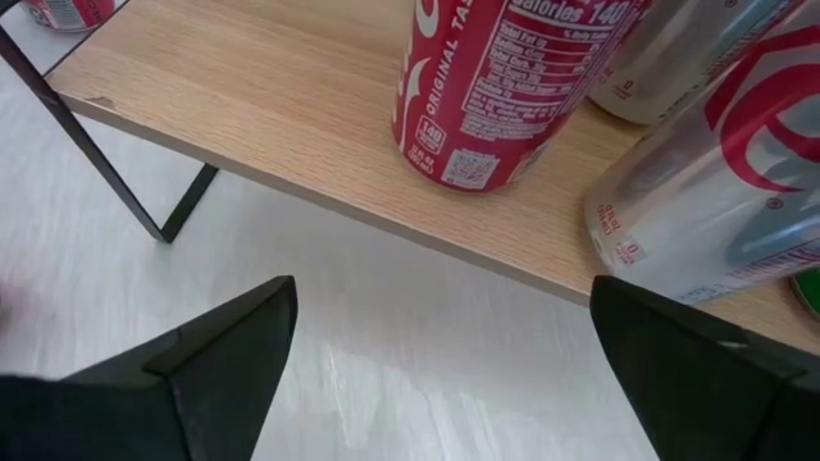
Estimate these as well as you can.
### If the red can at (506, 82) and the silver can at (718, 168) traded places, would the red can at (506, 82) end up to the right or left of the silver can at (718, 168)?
Right.

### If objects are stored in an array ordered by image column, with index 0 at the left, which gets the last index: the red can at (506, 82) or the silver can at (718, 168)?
The silver can.

